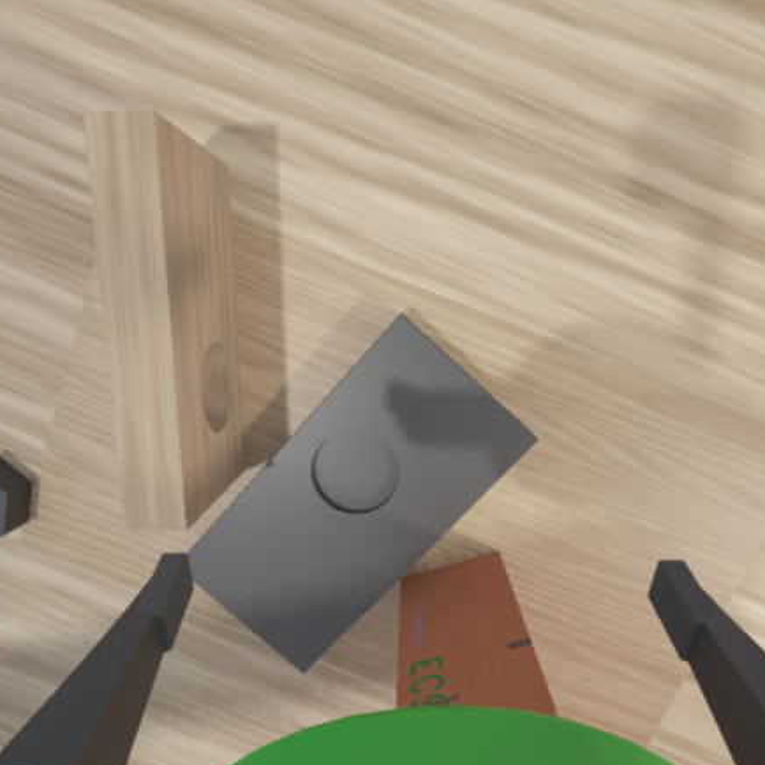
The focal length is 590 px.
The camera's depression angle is 82°.
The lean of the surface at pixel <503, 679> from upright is 0°.
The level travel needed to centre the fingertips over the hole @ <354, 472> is 0.032 meters.
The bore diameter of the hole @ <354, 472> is 0.042 meters.
